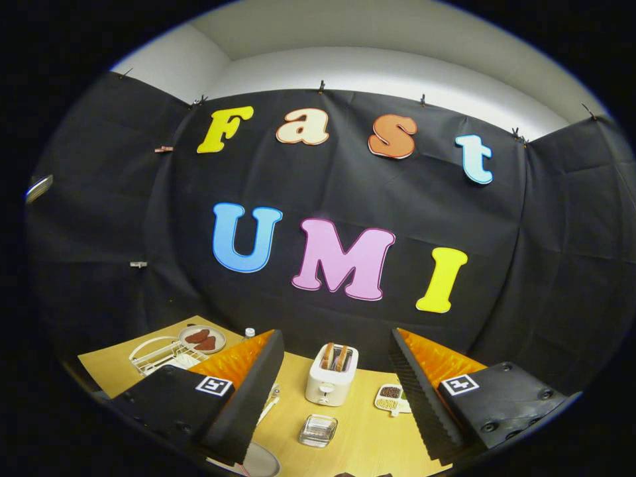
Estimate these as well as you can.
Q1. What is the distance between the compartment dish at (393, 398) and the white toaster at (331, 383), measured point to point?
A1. Around 263 millimetres.

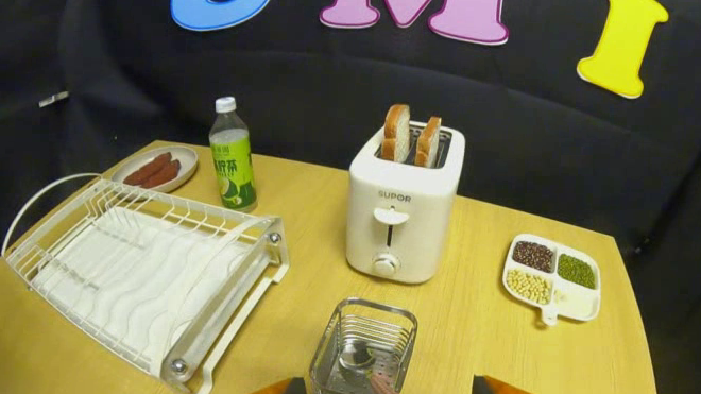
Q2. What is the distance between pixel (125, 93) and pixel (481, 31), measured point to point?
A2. Around 932 millimetres.

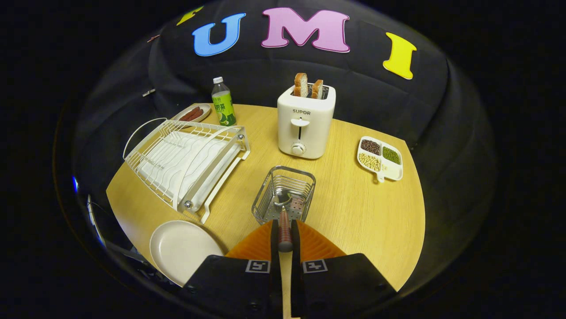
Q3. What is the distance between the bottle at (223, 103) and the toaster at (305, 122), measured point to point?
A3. Around 282 millimetres.

